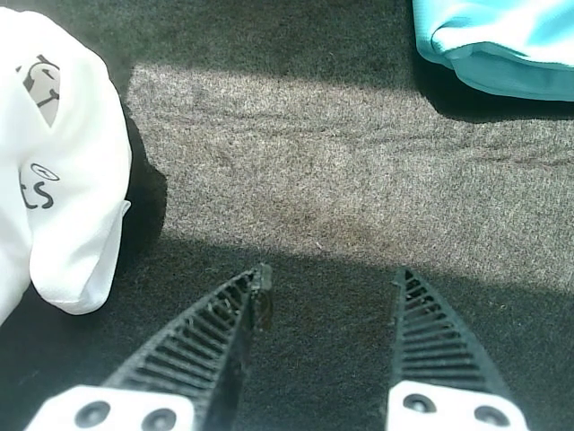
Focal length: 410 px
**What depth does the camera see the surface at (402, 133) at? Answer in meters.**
0.220 meters.

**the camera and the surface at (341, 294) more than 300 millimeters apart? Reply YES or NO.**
NO.

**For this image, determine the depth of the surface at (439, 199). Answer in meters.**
0.213 meters.

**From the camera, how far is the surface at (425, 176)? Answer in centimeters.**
21.6 centimeters.

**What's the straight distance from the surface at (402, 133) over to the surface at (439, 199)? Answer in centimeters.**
4.0 centimeters.

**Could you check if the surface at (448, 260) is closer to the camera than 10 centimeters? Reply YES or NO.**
NO.

